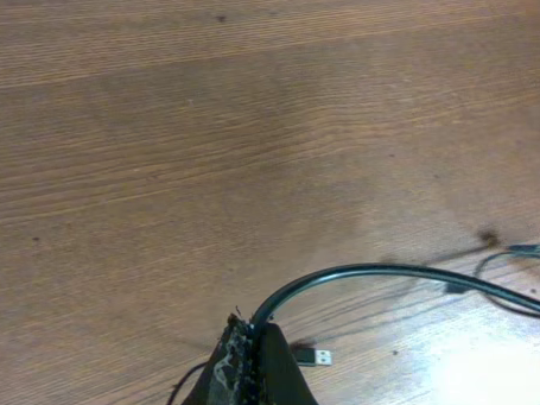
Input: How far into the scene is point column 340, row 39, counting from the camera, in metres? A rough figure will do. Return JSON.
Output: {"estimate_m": 0.38}
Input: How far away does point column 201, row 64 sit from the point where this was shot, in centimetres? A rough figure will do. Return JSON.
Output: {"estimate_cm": 33}
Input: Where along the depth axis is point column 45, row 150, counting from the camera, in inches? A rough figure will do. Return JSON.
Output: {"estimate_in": 11}
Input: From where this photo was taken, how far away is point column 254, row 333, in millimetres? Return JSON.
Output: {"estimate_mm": 85}
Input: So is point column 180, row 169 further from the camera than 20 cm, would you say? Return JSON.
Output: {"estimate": true}
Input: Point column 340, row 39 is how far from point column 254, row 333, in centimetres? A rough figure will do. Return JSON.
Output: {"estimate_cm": 35}
